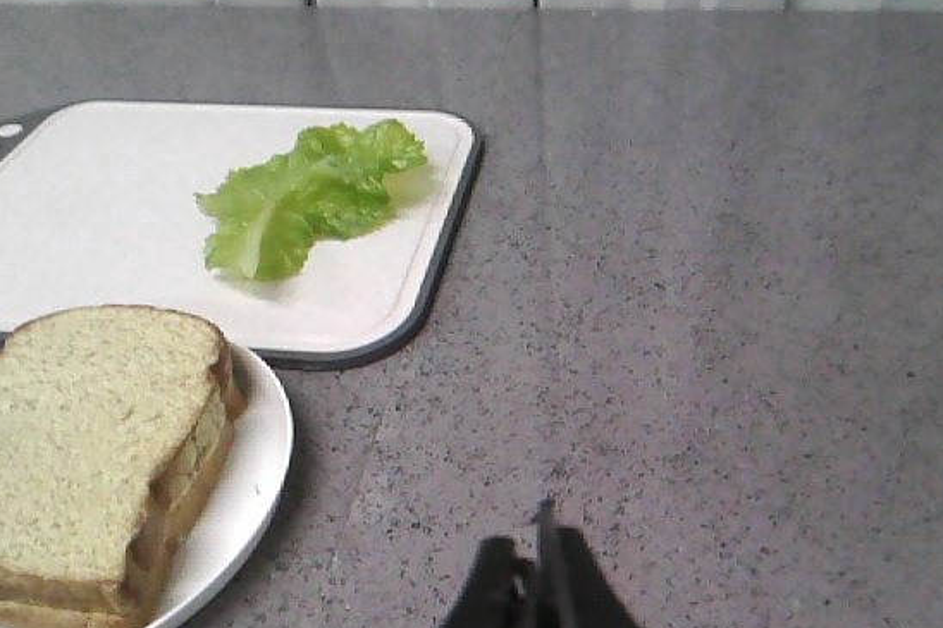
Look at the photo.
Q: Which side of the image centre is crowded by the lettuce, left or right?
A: left
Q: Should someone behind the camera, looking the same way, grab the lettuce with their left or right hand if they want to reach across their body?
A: right
